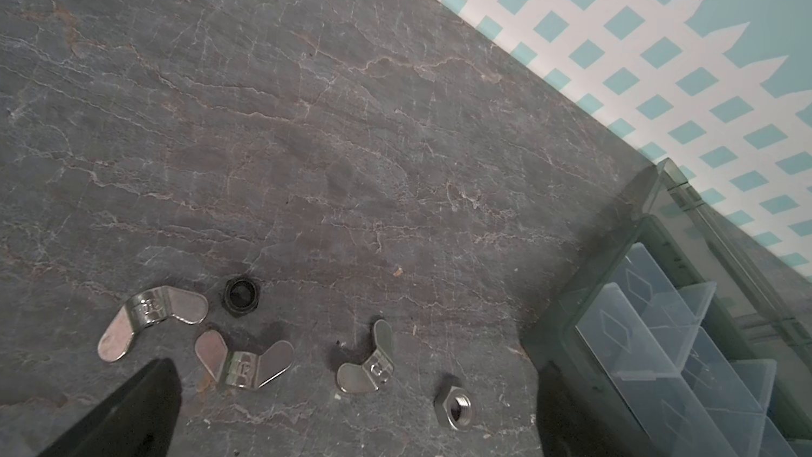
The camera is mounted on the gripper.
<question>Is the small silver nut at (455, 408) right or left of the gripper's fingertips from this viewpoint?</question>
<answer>right</answer>
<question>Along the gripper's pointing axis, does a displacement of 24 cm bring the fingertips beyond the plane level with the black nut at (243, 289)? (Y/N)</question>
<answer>Y</answer>
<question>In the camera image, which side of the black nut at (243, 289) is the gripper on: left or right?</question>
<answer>right</answer>
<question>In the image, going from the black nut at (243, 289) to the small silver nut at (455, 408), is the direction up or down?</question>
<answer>down</answer>
